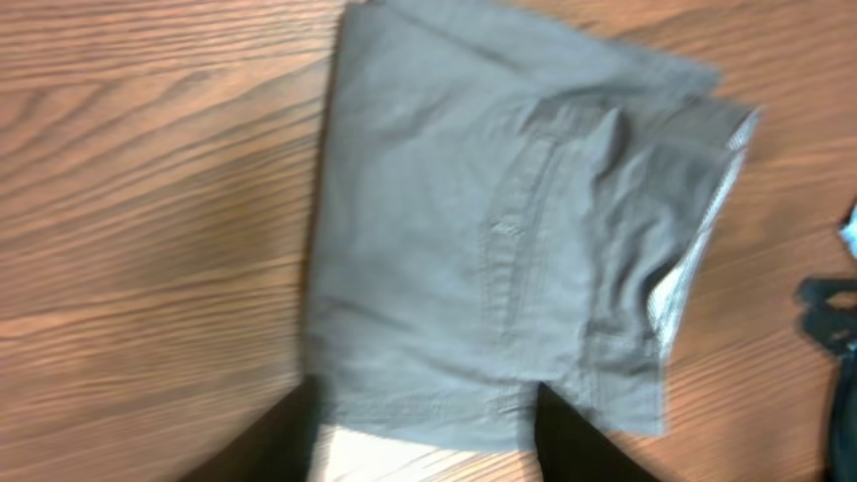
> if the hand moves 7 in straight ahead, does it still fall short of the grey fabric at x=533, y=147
Yes
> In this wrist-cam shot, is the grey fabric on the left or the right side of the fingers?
Right
